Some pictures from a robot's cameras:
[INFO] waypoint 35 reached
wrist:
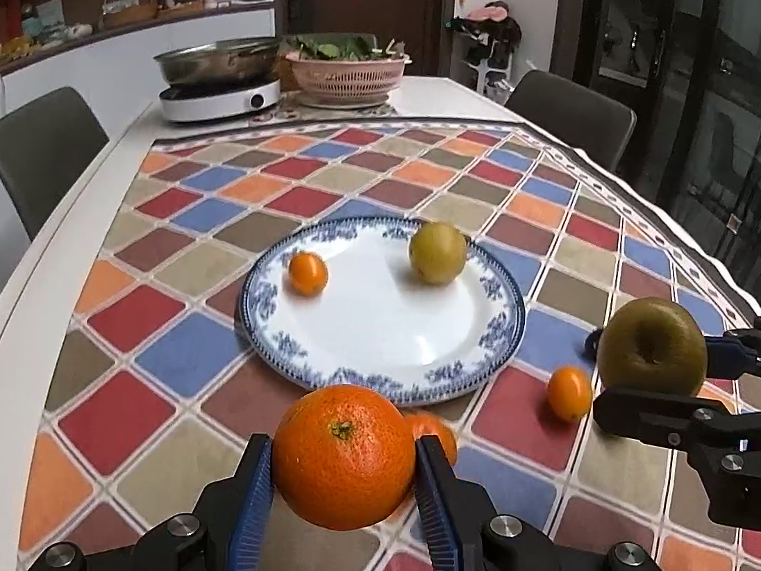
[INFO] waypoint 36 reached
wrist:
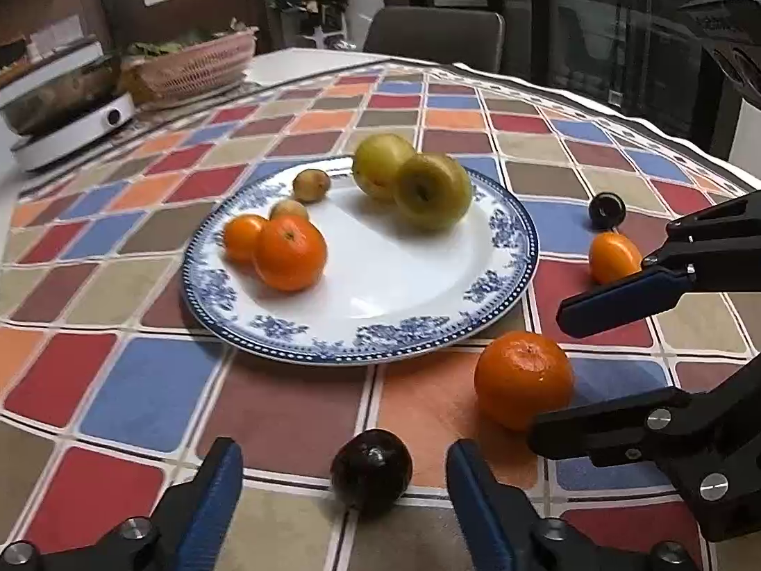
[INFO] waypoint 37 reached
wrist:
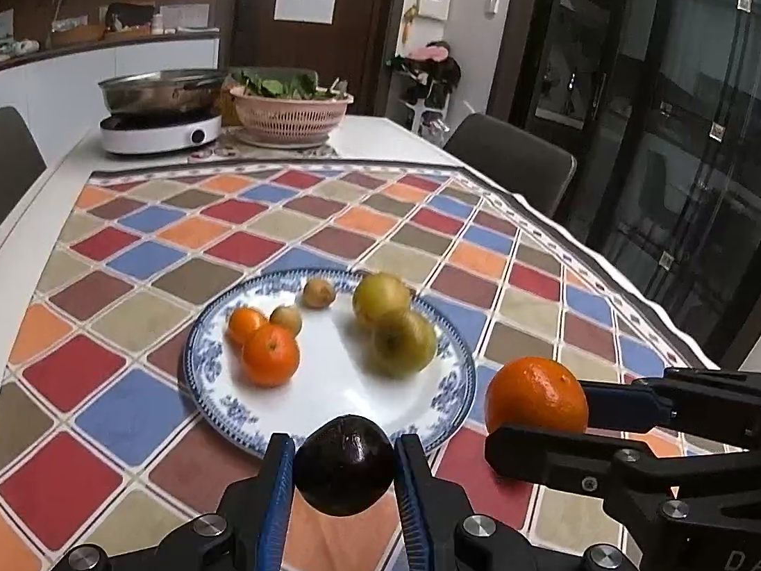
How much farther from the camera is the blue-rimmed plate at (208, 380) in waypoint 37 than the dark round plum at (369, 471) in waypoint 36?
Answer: 5.7 inches
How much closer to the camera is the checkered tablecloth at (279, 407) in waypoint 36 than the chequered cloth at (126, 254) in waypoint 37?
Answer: 9.0 inches
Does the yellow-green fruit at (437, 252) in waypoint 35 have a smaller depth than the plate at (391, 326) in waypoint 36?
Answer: no
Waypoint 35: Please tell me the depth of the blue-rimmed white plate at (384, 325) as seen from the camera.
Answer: 12.3 inches
